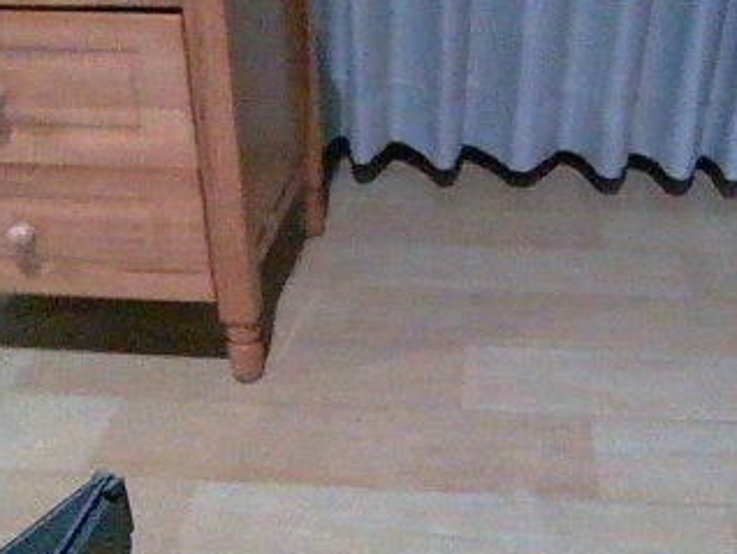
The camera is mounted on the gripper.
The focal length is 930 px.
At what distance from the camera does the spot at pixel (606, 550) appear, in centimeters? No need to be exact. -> 80 cm
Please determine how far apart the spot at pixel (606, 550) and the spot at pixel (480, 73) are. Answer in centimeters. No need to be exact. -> 76 cm
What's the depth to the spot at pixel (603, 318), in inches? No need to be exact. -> 44 in
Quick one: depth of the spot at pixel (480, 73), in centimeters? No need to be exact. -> 133 cm
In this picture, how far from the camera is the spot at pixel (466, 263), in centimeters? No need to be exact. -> 125 cm
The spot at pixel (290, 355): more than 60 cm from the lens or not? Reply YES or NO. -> YES
